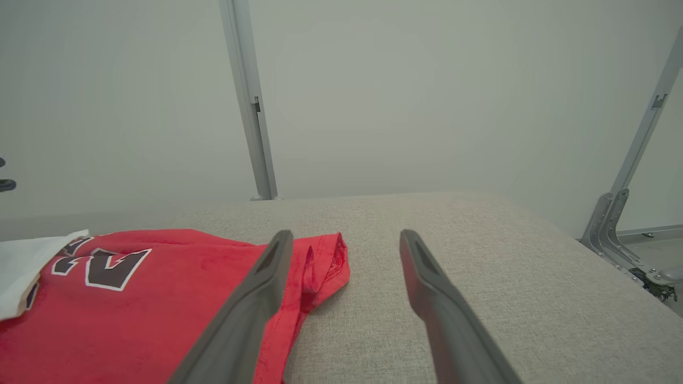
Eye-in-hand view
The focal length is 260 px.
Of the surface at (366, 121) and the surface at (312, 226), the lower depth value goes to the surface at (312, 226).
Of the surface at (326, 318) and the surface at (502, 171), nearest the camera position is the surface at (326, 318).
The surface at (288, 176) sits 70.6 centimetres from the camera.
